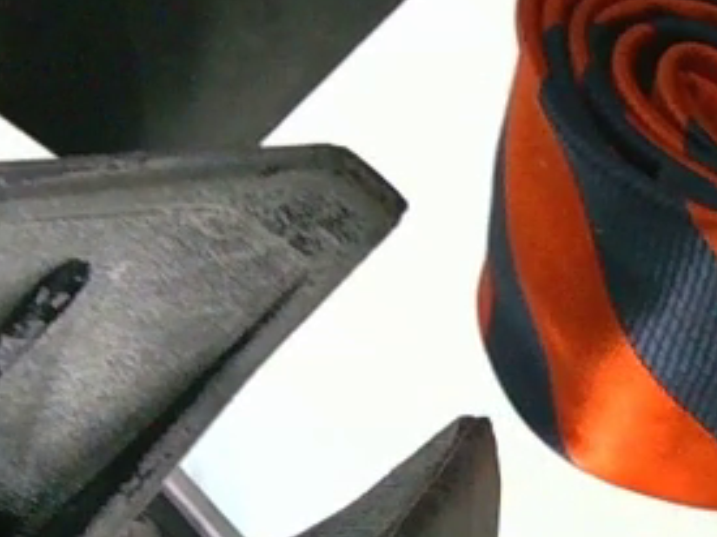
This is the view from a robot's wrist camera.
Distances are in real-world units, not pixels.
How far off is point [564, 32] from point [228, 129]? Just about 8.5 cm.
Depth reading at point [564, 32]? Approximately 16.6 cm.
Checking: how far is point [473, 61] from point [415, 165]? Around 4.0 cm, point to point.
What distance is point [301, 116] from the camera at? About 33.8 cm from the camera.
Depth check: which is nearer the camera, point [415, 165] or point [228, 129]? Point [228, 129] is nearer the lens.
